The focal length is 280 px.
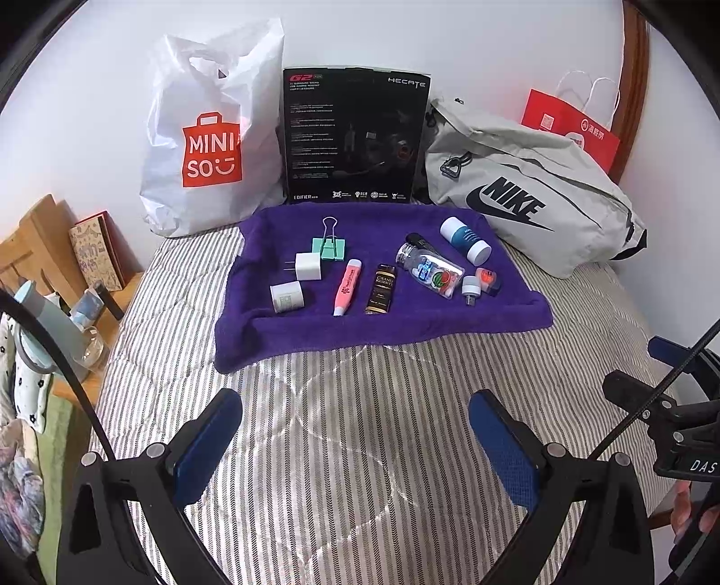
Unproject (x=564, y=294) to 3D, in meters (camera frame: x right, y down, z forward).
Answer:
(0.324, -0.028, 0.340)

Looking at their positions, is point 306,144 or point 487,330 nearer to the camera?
point 487,330

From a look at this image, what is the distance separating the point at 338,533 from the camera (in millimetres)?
159

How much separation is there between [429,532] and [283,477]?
125mm

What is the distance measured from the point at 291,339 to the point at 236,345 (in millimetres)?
51

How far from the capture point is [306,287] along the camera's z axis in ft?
1.004

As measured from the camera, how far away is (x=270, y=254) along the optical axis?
0.323m

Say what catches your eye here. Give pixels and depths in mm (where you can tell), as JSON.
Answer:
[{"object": "green binder clip", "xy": [328, 247], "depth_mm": 334}, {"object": "red paper bag", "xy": [570, 126]}, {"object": "grey Nike bag", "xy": [527, 197], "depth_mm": 319}, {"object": "pink highlighter", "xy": [347, 287], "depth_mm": 296}, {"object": "white Miniso bag", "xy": [211, 135], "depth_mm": 255}, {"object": "clear bottle", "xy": [430, 268]}]

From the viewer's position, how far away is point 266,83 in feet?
0.818

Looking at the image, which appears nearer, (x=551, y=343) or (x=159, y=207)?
(x=551, y=343)

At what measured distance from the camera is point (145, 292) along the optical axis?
0.982 ft

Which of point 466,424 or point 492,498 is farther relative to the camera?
point 466,424

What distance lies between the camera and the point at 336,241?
33.3 centimetres

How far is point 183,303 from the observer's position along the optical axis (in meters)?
0.293

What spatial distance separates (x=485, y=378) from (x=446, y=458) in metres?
0.093

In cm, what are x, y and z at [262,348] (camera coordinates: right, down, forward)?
(-8.8, 3.5, 25.0)

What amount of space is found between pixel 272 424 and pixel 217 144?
0.322m

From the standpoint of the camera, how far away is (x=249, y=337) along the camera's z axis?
0.770 feet
